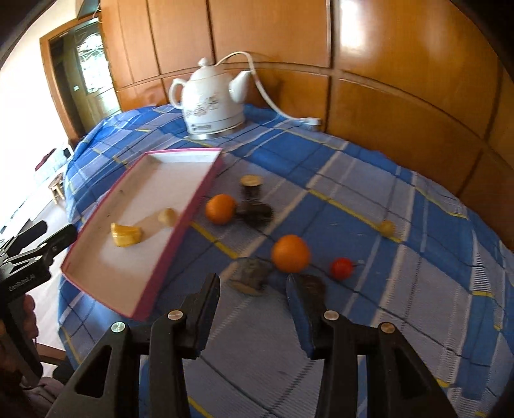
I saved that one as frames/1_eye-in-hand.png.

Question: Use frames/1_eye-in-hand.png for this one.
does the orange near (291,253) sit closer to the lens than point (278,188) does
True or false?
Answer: True.

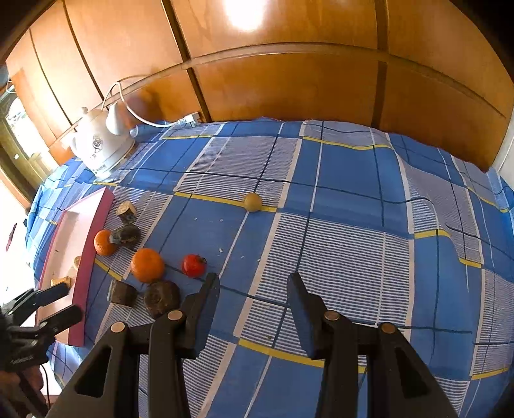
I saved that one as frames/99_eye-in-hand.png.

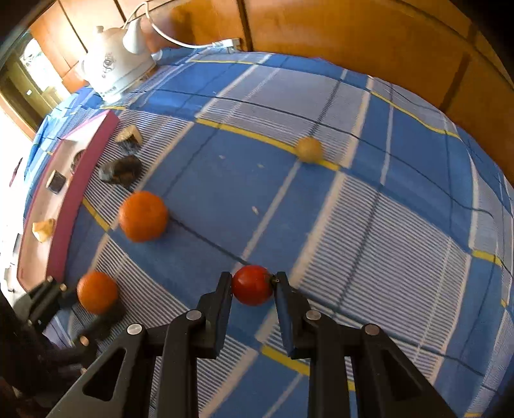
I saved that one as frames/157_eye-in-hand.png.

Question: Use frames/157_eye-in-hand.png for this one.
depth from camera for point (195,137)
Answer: 19.2 cm.

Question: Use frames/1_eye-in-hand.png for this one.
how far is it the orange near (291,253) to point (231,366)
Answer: 12.8 cm.

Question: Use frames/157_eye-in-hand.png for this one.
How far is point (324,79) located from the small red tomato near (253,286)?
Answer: 27.3 cm.

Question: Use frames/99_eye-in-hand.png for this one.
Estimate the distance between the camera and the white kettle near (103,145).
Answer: 34.1 cm.

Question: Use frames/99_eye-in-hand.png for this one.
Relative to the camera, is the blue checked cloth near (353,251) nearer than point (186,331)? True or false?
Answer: False.

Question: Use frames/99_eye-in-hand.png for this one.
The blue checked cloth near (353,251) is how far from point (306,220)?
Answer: 6.6 cm.

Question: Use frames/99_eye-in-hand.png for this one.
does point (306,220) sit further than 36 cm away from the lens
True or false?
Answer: False.

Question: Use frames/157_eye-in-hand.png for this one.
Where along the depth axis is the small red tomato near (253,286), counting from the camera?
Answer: 10.9 cm.

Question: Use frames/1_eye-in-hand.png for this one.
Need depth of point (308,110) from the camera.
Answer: 43.5 cm.

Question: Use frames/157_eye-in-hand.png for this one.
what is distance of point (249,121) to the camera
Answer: 19.1 cm.

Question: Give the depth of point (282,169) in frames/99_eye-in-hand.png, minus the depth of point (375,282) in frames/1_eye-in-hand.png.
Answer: 8.3 cm.

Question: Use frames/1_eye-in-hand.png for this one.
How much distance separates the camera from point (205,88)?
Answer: 34.7 cm.

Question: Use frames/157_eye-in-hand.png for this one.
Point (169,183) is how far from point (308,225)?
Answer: 13.3 cm.

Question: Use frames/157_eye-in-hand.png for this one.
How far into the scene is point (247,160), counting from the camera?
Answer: 17.3 cm.

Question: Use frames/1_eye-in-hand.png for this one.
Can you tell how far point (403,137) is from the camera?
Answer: 31.1 cm.

